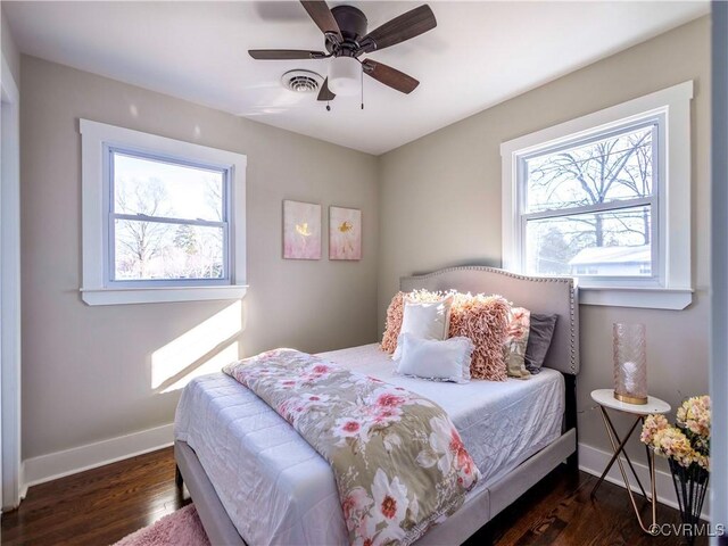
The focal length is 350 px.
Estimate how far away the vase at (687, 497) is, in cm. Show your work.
Edge pixels: (674, 459), (693, 545)
Real size ~ 41.2 cm
Size in the image = sqrt((693 - 674)**2 + (545 - 459)**2) = 88 px
Distance = focal length * real size / size in the image = 350 * 41.2 / 88 = 163.9 cm
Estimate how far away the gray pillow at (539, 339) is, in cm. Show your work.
Edge pixels: (544, 313), (536, 373)
Real size ~ 39.8 cm
Size in the image = sqrt((544 - 536)**2 + (373 - 313)**2) = 61 px
Distance = focal length * real size / size in the image = 350 * 39.8 / 61 = 228.4 cm
